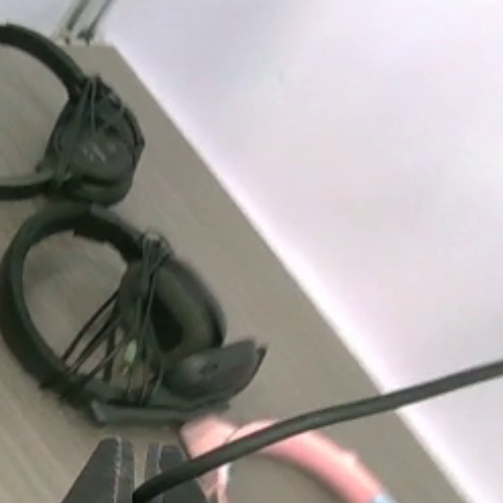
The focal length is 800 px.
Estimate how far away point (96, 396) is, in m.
0.507
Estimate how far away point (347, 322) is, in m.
0.776
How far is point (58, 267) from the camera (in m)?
0.601
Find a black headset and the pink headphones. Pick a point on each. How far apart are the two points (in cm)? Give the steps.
Black headset: at (149, 359), depth ≈ 56.5 cm
Pink headphones: at (308, 451), depth ≈ 61.1 cm
Gap in the image plane ≈ 14.0 cm
Depth gap = 61.1 − 56.5 = 4.6 cm
Straight-line distance = √(gap in the image plane² + depth gap²) = √(14.0² + 4.6²) = 14.7 cm
